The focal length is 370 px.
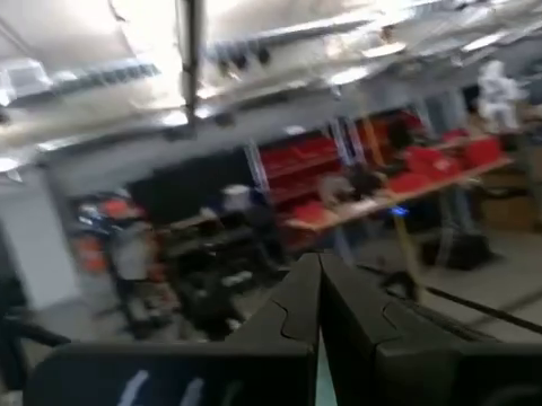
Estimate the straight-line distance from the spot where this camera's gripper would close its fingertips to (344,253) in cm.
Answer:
278.8

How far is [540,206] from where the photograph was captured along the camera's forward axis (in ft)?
9.673

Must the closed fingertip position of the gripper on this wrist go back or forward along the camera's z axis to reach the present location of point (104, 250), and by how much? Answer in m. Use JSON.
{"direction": "forward", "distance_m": 2.334}

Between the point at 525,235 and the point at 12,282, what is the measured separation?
16.766 feet

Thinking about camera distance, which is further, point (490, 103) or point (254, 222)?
point (254, 222)

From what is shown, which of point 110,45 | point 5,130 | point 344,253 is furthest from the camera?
point 5,130

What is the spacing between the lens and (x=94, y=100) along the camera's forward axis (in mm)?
3766

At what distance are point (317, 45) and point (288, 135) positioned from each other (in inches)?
41.91

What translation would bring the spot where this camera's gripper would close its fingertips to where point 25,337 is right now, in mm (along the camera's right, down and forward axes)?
(-477, 236, 586)

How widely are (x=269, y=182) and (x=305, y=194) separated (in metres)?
0.421

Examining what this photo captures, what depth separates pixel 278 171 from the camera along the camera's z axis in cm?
402.4

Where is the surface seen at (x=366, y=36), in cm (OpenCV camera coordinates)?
(111.0, -193.3, 419.3)

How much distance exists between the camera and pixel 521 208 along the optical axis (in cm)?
306.2

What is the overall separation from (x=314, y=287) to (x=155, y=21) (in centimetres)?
352.1

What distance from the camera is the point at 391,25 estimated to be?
414.1 centimetres

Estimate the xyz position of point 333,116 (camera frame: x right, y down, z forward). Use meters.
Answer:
(0.759, -1.042, 4.385)

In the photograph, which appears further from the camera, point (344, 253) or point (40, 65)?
point (40, 65)

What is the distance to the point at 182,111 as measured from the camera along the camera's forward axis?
13.535 ft

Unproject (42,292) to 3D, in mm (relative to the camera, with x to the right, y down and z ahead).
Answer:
(-2533, 995, 4077)

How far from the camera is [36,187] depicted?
13.389 feet

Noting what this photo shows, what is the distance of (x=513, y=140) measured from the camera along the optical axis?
9.647 ft

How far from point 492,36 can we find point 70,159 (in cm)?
523.7

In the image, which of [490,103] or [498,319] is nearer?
[498,319]

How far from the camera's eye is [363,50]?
4193 mm

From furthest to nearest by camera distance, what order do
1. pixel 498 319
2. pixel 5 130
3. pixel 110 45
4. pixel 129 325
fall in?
1. pixel 5 130
2. pixel 110 45
3. pixel 129 325
4. pixel 498 319

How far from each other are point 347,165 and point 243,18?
1851 millimetres

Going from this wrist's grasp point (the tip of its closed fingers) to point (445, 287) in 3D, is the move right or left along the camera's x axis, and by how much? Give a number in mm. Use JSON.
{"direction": "right", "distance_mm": 1219}
